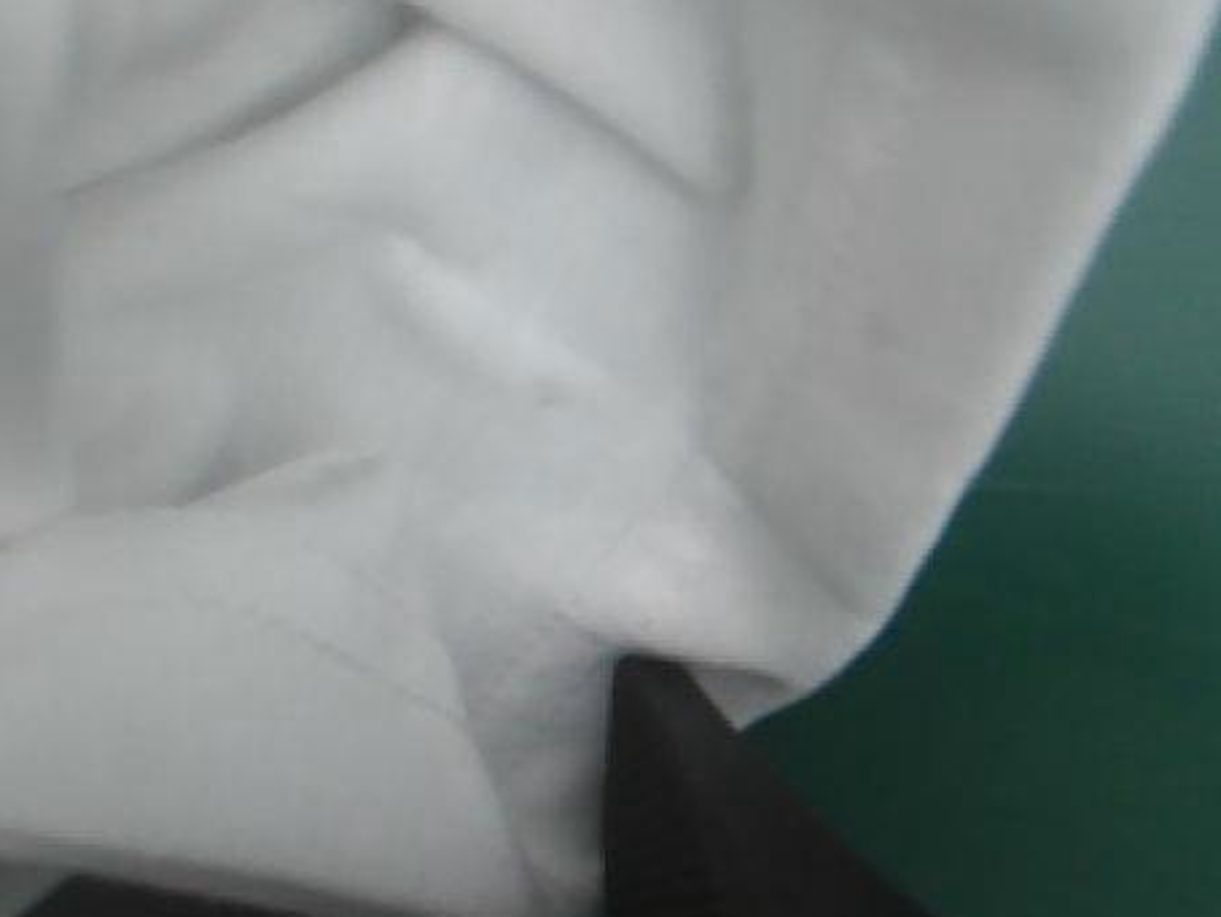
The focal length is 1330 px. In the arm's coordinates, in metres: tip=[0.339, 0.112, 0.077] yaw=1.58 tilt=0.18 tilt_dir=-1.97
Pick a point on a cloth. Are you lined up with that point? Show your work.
Cloth: at (243, 294)
Where the gripper would land: (480, 749)
Gap right in the picture ≈ -0.020 m
Gap up in the picture ≈ 0.043 m
Picture right, in the arm's axes = (cos(yaw), sin(yaw)) = (cos(1.58), sin(1.58)) = (-0.009, 1.000)
Picture up, in the arm's axes = (-sin(yaw), cos(yaw)) = (-1.000, -0.009)
Move = gap right × picture right + gap up × picture up = -0.020 × (-0.009, 1.000) + 0.043 × (-1.000, -0.009) = (-0.043, -0.020) m
New position = tip + move = (0.339, 0.112) + (-0.043, -0.020) = (0.296, 0.092) m
Distance to move = √((-0.043)² + (-0.020)²) = 0.047 m
Lined up (within 0.02 m)? 0.047 ≥ 0.02, so no
